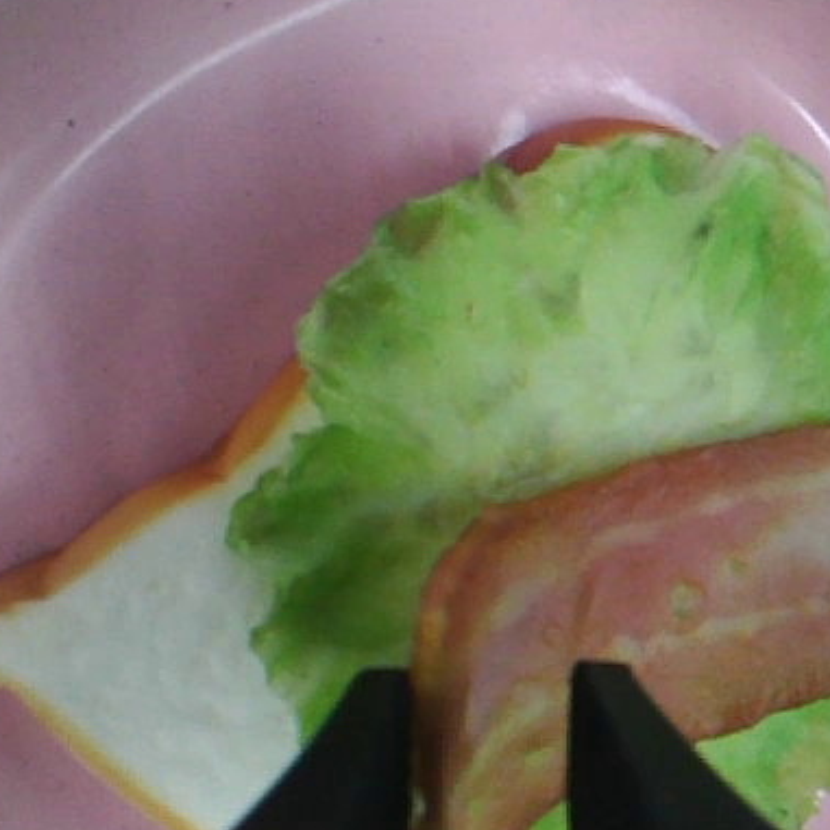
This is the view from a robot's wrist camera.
1. Which way should the gripper drift, left or right, to bump into the lettuce located at [589, 312]?
right
2. To hold on to the part of the plate located at [77, 223] with a single half-width crop, which side should I cut away, left or right?
right
3. Does a leftward nudge carry the plate located at [77, 223] away from the centre or toward the centre of the image?
away from the centre
